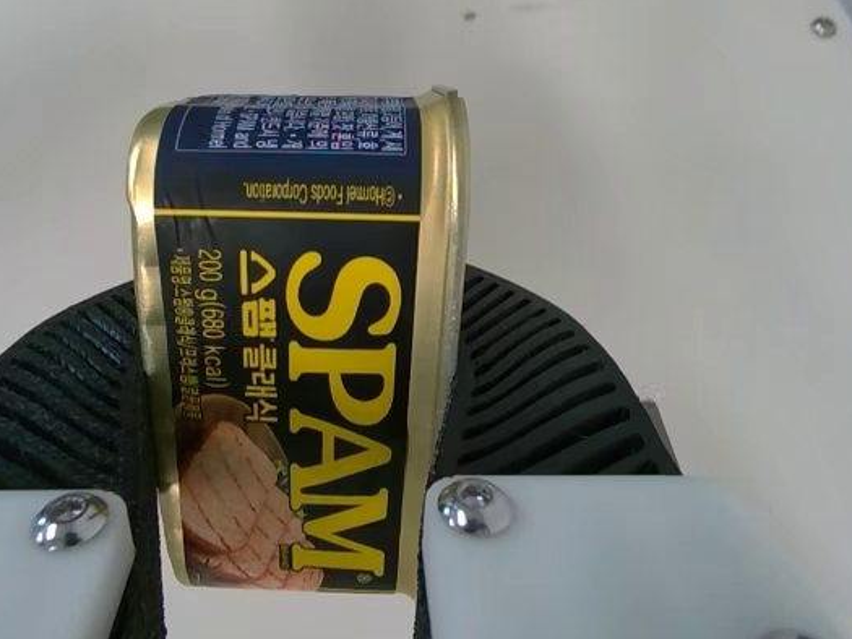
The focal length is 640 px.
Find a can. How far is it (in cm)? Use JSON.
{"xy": [301, 218], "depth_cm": 8.5}
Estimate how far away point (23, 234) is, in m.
0.325
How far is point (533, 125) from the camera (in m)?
0.357
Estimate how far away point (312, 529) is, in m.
0.100
